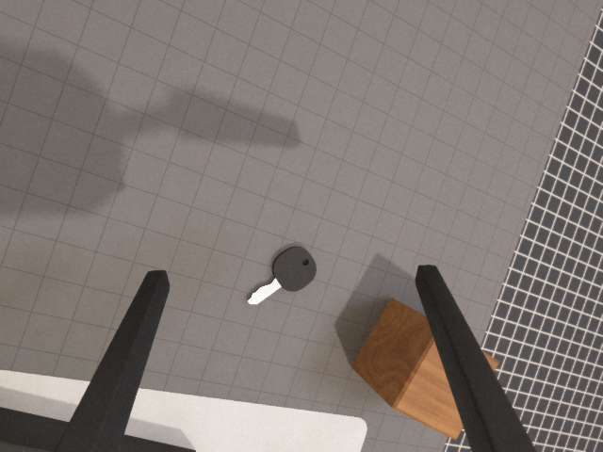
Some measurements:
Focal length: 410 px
How far is the block at 410,369 to the key at 287,273 (centimeters)? Answer in a sentence.
Answer:
The actual distance between the block at 410,369 and the key at 287,273 is close to 8.4 centimeters.
How far off is the block at 410,369 from whoever took this picture (centimeters)? Answer in a sentence.
Answer:
Looking through the camera, the block at 410,369 is about 22.0 centimeters away.
Which one's nearer, the spot at 115,117 or the spot at 278,194? Answer in a sentence.
Answer:
From the camera's viewpoint, the closer of the spot at 115,117 and the spot at 278,194 is the spot at 115,117.
Tell me the distance from the camera to the key at 287,273. (in centimeters) Answer in a sentence.
Answer:
The estimated depth of the key at 287,273 from the camera is 23.7 centimeters.
